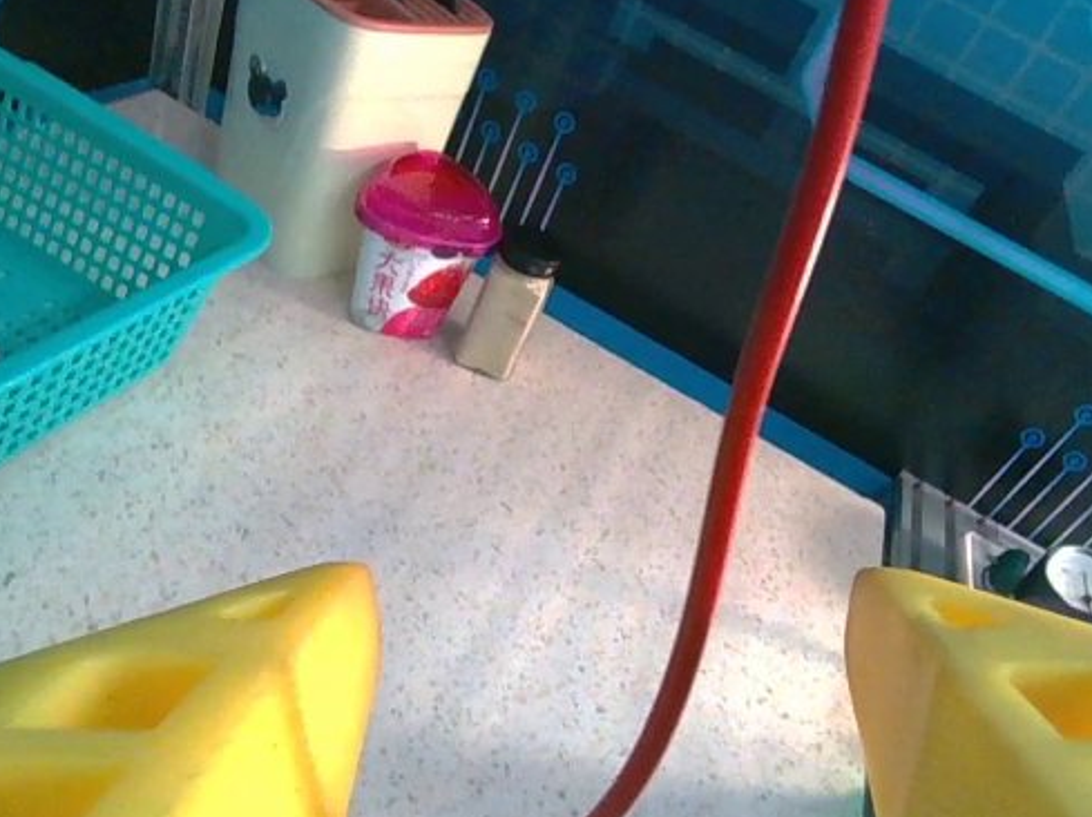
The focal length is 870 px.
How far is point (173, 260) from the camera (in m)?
0.504
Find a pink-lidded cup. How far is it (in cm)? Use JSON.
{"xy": [427, 217], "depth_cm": 55.0}
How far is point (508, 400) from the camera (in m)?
0.610
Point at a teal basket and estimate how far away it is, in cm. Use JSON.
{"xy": [85, 239], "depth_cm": 51.6}
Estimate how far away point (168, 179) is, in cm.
49.3
